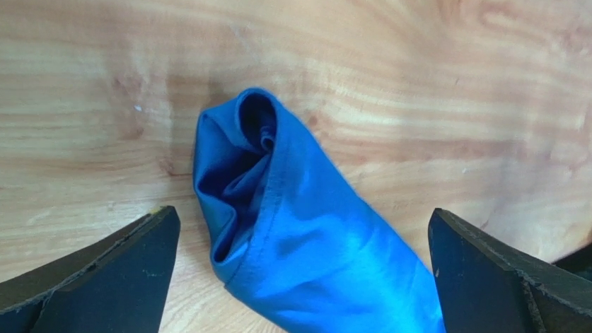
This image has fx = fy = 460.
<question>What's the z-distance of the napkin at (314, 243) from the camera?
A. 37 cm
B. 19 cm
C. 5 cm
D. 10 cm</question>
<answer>B</answer>
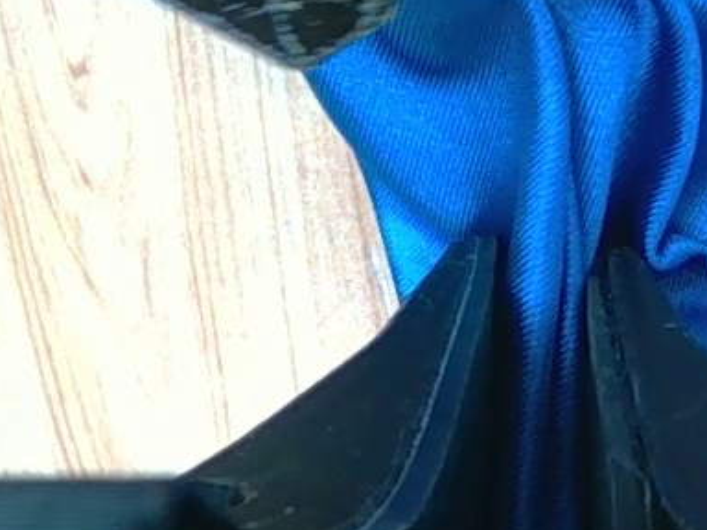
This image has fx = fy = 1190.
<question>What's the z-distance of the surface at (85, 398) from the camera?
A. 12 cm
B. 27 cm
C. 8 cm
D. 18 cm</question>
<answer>D</answer>
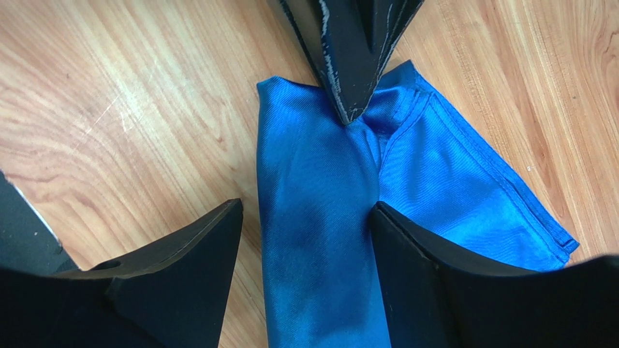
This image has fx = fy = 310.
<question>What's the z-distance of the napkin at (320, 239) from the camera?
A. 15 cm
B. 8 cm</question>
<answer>A</answer>
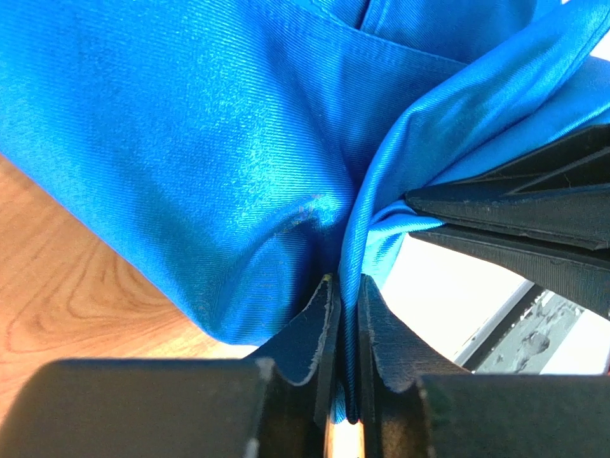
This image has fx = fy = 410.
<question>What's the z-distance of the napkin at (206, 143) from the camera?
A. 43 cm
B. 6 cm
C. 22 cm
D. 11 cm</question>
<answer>D</answer>
